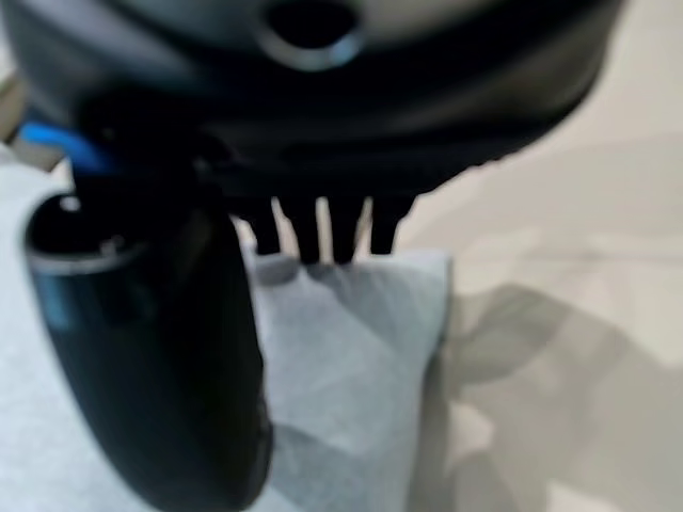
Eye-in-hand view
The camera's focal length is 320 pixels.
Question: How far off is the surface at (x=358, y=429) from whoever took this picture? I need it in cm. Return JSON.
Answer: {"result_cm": 12.9}

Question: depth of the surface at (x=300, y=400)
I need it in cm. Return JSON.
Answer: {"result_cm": 13.7}

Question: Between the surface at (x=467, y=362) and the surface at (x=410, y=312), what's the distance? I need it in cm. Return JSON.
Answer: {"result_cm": 5.9}

